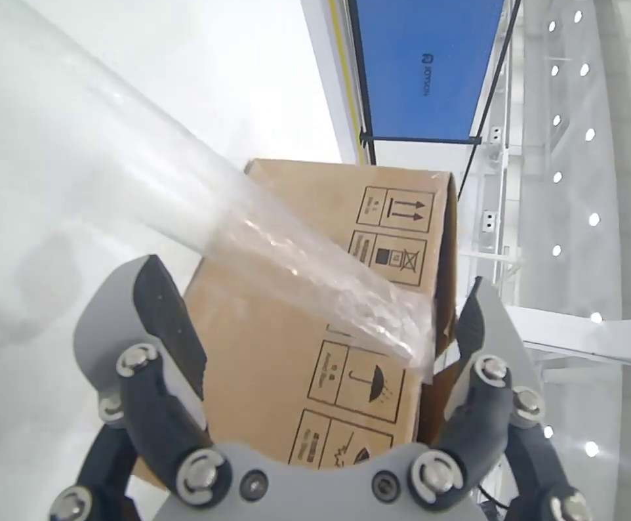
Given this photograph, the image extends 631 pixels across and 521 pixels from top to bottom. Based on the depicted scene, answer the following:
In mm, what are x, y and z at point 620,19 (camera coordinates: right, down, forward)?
(5962, -4754, 5388)

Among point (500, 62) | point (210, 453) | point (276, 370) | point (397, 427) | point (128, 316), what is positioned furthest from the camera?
point (500, 62)

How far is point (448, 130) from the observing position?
2.948 meters

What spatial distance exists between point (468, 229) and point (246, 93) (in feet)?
27.655

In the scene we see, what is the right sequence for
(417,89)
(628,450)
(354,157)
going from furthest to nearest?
(628,450)
(354,157)
(417,89)

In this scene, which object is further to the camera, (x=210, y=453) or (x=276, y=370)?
(x=276, y=370)

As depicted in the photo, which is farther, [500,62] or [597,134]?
[597,134]

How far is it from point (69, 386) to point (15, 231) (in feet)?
0.264

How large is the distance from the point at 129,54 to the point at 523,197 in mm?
8724

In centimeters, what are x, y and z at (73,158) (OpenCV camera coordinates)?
(-10.7, -4.5, 13.6)

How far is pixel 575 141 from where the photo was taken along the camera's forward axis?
6.565m

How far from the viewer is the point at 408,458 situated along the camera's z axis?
6.4 cm

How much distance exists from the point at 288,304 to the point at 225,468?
0.448 feet

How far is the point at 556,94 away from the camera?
670.5 cm

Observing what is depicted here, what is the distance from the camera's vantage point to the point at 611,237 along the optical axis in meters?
6.203

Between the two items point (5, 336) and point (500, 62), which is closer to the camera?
point (5, 336)

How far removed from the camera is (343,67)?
2432 mm

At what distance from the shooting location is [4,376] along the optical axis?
12.4 centimetres

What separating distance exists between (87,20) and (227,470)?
0.599 feet

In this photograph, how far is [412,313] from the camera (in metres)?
0.176

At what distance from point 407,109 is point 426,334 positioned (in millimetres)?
3110

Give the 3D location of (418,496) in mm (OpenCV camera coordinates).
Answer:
(20, 46, 58)

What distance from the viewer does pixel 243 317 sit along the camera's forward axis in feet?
0.663
